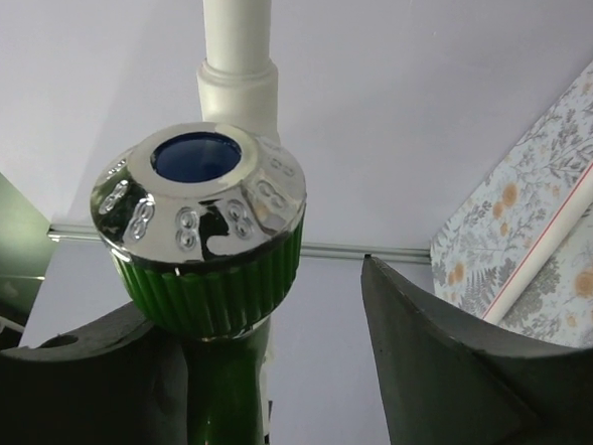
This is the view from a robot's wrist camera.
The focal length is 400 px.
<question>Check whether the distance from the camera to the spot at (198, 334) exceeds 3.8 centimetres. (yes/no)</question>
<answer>yes</answer>
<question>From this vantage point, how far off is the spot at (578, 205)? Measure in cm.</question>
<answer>47.6 centimetres</answer>
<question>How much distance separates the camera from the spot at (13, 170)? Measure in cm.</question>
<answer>76.7 centimetres</answer>
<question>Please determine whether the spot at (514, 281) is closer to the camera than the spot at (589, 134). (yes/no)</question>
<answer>no</answer>
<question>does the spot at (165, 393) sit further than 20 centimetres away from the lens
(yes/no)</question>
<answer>no</answer>
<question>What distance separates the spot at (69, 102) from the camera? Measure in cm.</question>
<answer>58.9 centimetres</answer>
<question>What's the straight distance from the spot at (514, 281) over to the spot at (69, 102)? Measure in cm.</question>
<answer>72.2 centimetres</answer>
